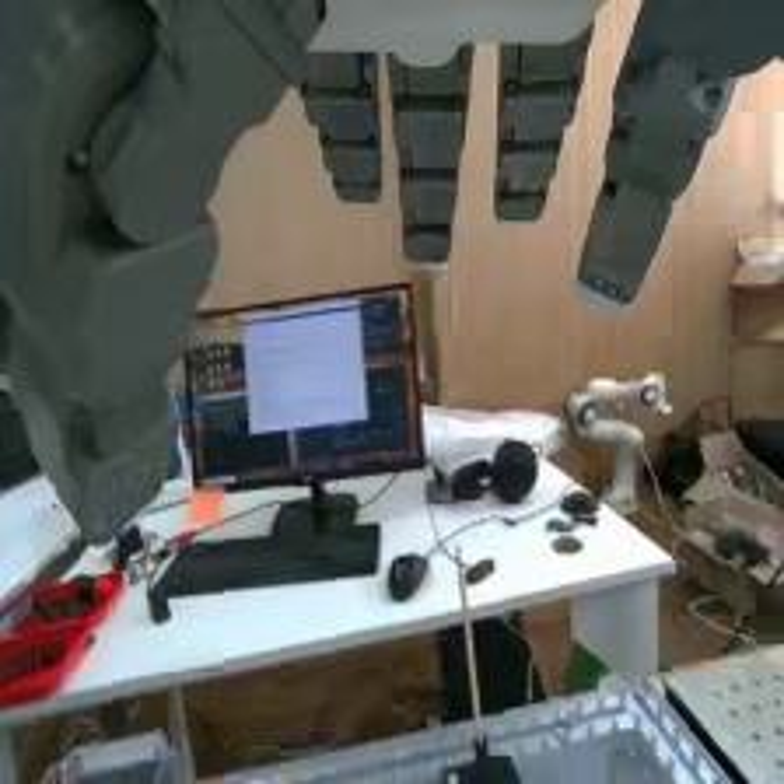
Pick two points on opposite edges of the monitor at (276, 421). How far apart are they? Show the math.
Physical span: about 54.1 cm
Opposite edges: (189, 429), (419, 409)
Span in pixels = sqrt((419 - 189)^2 + (429 - 409)^2) = 231 px
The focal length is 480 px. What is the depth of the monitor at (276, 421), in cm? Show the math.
Distance from the camera = focal length * physical span / span in pixels = 480 * 54.1 / 231 = 112.4 cm
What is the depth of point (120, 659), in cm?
77.2
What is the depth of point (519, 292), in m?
2.691
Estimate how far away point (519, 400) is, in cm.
277.3
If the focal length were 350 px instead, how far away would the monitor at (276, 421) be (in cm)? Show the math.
Distance from the camera = focal length * physical span / span in pixels = 350 * 54.1 / 231 = 82.0 cm
